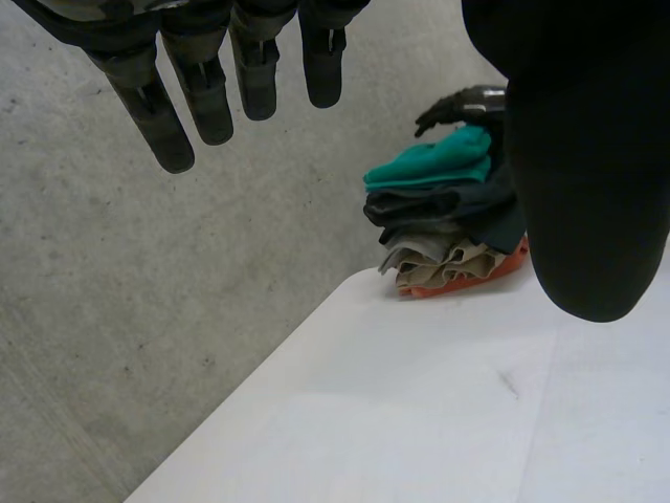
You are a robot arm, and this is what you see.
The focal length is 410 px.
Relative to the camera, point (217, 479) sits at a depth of 51.9 cm.
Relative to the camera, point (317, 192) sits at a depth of 102.6 cm.
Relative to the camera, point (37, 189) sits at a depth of 59.5 cm.
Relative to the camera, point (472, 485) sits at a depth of 33.5 cm.
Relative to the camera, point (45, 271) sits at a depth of 58.2 cm.
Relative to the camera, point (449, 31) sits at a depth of 189.5 cm.
